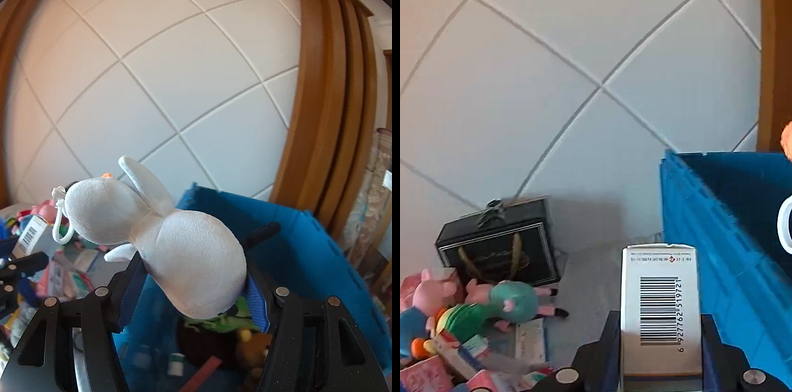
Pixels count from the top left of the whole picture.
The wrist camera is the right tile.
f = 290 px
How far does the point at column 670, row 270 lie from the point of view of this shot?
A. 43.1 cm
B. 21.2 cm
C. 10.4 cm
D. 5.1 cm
C

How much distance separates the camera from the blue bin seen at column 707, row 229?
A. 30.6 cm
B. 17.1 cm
A

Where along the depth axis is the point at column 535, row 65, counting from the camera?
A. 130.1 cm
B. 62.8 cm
B

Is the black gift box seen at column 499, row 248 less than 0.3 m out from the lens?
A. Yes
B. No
B

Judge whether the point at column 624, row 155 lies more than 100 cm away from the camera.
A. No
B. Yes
A

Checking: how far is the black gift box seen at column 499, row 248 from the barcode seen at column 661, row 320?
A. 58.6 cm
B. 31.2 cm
A

